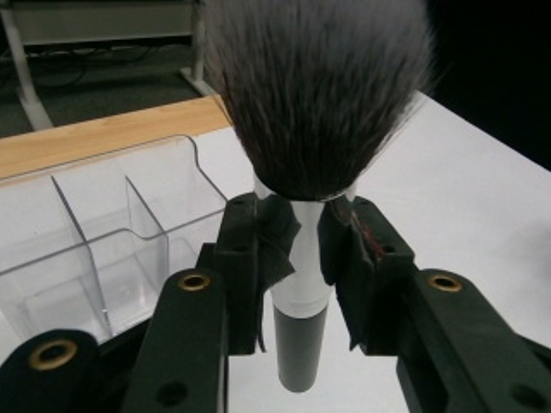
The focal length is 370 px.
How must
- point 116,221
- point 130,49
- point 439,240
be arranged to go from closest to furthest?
point 116,221, point 439,240, point 130,49

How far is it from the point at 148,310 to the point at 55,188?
0.103 m

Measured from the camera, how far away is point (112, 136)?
1.364 feet

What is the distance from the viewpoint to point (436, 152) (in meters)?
0.492

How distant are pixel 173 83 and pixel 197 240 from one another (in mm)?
1734

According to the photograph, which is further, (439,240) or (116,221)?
(439,240)

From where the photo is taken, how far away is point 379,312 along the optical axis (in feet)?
0.253

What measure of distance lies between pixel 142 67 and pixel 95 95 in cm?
35.4

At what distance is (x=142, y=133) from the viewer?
43.2cm

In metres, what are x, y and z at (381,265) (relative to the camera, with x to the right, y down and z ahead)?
(0.021, 0.012, 0.074)

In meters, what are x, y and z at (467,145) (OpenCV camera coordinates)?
(0.262, -0.084, 0.519)

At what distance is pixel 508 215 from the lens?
1.401 ft

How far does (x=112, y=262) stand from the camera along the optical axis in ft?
0.625

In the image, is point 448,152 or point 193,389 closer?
point 193,389

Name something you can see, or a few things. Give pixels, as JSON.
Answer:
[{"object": "black handle", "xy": [300, 350]}, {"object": "organizer", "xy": [88, 236]}]

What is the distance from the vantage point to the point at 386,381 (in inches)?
10.19

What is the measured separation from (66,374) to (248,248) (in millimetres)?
38

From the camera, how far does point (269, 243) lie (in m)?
0.085
